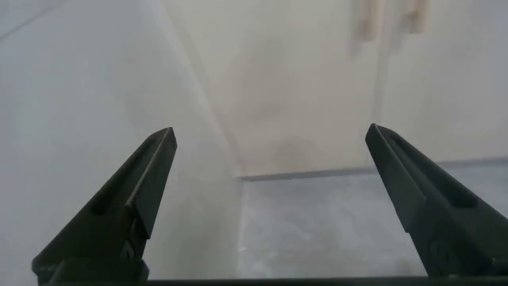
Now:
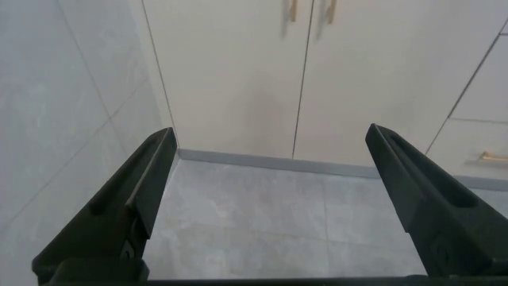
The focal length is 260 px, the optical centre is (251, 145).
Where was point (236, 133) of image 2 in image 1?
[304, 152]
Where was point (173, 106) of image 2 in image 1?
[235, 139]
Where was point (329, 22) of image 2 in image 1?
[412, 31]
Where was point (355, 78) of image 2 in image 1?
[440, 79]
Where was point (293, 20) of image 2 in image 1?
[366, 38]
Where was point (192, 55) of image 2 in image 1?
[251, 92]
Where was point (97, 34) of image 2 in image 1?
[161, 105]
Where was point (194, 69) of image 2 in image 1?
[255, 104]
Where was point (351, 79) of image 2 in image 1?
[434, 81]
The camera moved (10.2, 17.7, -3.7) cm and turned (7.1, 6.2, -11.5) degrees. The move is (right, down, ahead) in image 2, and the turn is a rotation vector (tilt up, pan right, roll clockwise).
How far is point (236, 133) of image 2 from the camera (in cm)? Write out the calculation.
In image 1: (304, 152)
Lens distortion: small
Without the rotation = (304, 152) rotated by (-7.1, -6.2, 11.5) degrees = (270, 192)
Parallax in y = 192 - 133 = 59 px
Pixels from centre = 192 - 145 = 47 px
Depth = (focal length · move down - pixels from centre · move ahead) / parallax = (260 · 17.7 - 47 · (-3.7)) / 59 = (4602 - (-173.9)) / 59 = 4775.9 / 59 = 80.9 cm
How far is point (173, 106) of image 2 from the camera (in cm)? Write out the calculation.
In image 1: (235, 139)
Lens distortion: small
Without the rotation = (235, 139) rotated by (-7.1, -6.2, 11.5) degrees = (205, 165)
Parallax in y = 165 - 106 = 59 px
Pixels from centre = 165 - 145 = 20 px
Depth = (focal length · move down - pixels from centre · move ahead) / parallax = (260 · 17.7 - 20 · (-3.7)) / 59 = (4602 - (-74)) / 59 = 4676 / 59 = 79.3 cm
